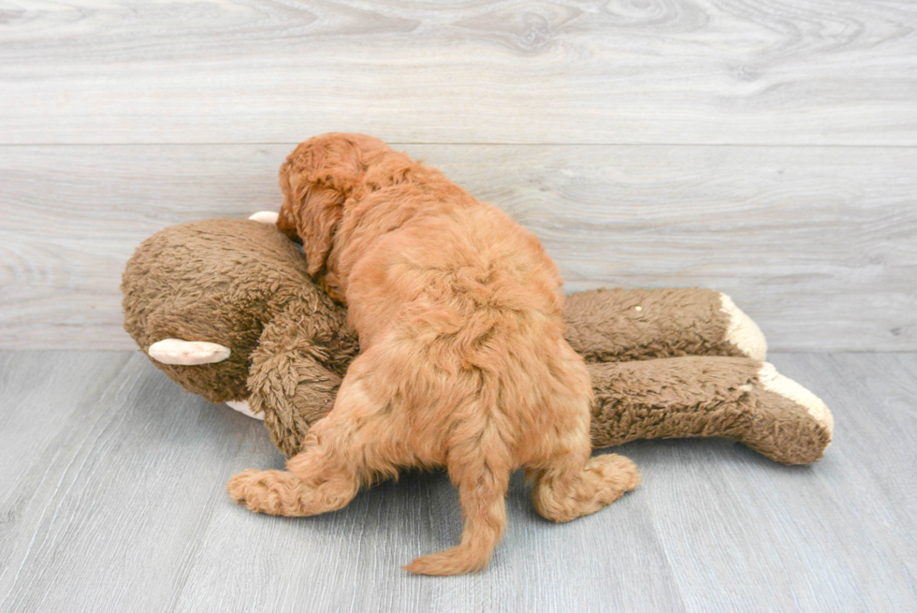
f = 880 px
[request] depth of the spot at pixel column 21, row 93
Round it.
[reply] 81 centimetres.
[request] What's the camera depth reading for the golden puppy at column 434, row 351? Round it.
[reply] 63 centimetres.
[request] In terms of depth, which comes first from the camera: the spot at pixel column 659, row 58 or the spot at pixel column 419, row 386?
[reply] The spot at pixel column 419, row 386.
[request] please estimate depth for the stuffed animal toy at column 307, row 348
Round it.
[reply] 73 centimetres.
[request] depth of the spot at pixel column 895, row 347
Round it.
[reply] 95 centimetres.
